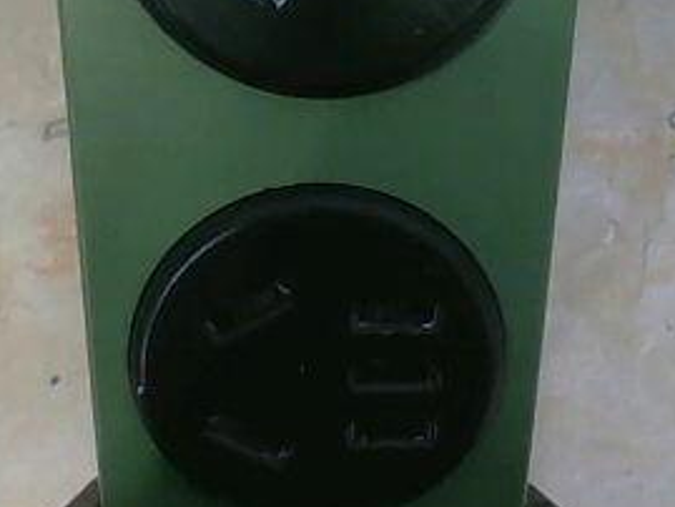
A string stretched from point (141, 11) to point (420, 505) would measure 5.6 cm.
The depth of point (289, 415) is 10.4 cm.
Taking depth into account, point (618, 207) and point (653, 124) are 1.2 cm apart.
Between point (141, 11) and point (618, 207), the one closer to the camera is point (141, 11).
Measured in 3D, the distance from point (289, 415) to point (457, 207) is 2.6 cm.
